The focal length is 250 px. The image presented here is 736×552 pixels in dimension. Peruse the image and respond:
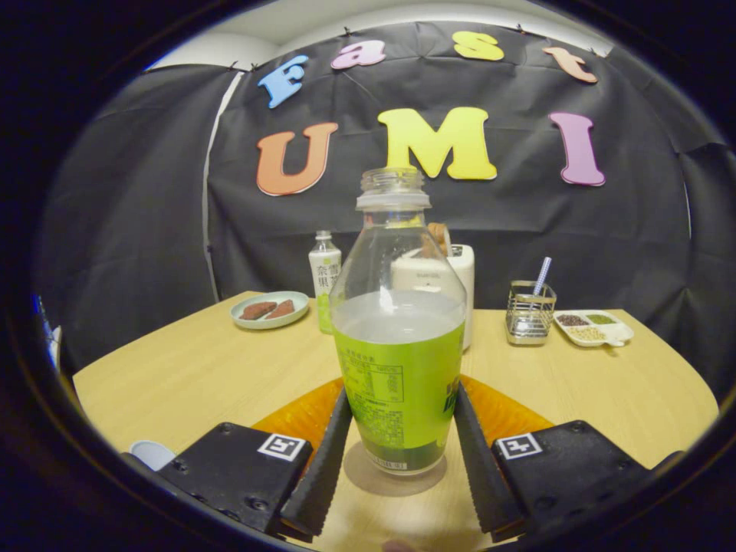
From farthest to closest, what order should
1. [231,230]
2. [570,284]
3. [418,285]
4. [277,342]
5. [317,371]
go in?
[231,230]
[570,284]
[277,342]
[317,371]
[418,285]

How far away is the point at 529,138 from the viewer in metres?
0.473

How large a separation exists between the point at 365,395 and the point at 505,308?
640 mm

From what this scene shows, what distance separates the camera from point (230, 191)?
80.8cm

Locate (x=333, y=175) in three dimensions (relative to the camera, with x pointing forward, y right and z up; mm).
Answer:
(687, -113, 348)

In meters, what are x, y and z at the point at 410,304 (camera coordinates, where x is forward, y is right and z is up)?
(0.091, 0.016, -0.012)

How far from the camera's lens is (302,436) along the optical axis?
0.078 metres

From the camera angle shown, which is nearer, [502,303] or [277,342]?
[277,342]

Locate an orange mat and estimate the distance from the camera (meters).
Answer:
(514, 411), 0.081 meters

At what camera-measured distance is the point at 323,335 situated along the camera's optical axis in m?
0.457

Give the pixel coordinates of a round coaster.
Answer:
(399,478)

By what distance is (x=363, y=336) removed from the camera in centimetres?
9.1

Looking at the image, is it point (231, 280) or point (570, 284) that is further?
point (231, 280)

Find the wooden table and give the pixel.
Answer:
(198, 375)

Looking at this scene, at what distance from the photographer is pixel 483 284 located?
0.618 m

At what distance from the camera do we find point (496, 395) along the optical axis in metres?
0.099

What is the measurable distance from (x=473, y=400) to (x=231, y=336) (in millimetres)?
503

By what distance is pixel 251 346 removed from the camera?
0.414 meters

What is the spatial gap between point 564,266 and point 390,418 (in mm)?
683

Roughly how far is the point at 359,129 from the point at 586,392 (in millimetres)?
890
